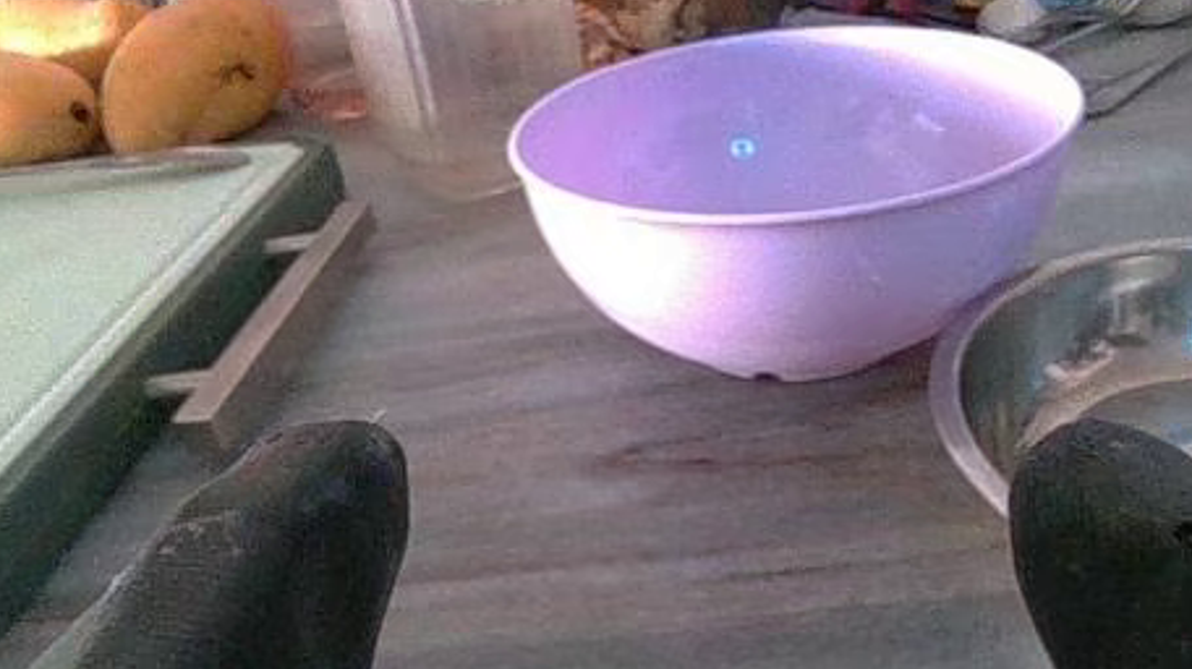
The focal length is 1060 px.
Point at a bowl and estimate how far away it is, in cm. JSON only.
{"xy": [832, 215], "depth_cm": 20.2}
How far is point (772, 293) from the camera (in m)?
0.219
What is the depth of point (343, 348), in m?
0.318
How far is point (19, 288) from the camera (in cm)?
33.6
